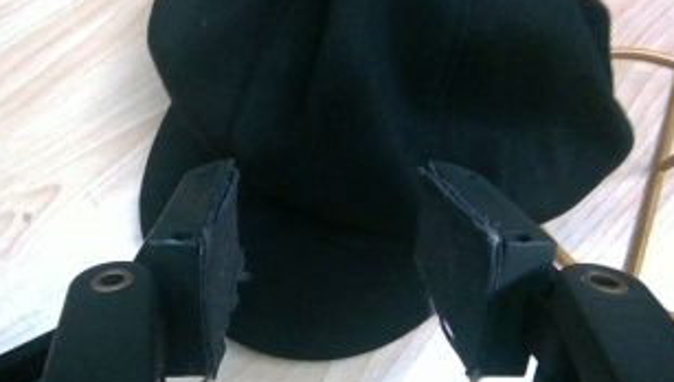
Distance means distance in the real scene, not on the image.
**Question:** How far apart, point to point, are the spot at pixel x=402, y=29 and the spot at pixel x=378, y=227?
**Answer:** 3.3 inches

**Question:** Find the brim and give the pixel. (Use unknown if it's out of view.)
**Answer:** x=319, y=293

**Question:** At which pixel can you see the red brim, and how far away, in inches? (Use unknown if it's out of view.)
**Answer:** unknown

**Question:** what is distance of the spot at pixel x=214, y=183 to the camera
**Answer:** 3.7 inches

